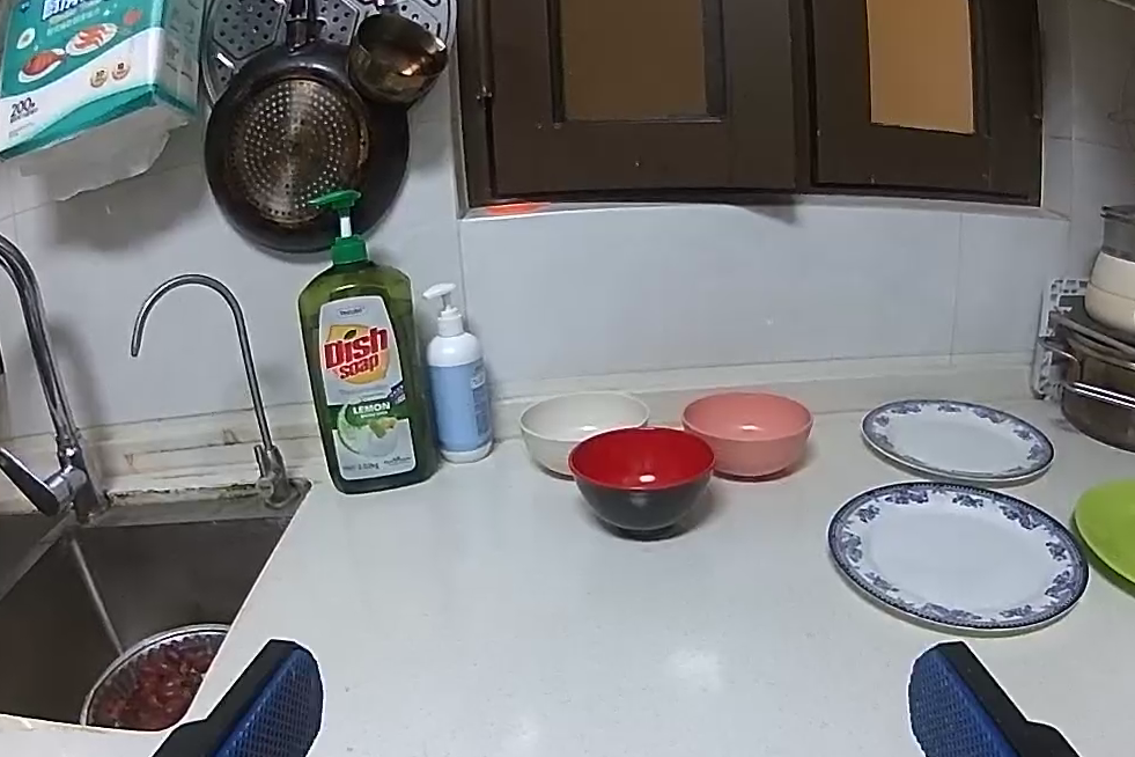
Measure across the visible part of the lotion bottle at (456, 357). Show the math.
Actual span ≈ 18.2 cm
Edges: (448, 285), (468, 461)
Apparent span = √((468 - 448)² + (461 - 285)²) = 177 px
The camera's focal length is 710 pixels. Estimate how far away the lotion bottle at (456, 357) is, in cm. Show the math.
Depth = focal length · actual span / apparent span = 710 · 18.2 / 177 = 73.0 cm
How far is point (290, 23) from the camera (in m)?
0.57
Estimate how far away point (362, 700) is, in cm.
40.8
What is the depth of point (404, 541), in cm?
59.0
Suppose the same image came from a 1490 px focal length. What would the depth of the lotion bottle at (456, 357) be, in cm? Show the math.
Depth = focal length · actual span / apparent span = 1490 · 18.2 / 177 = 153.2 cm
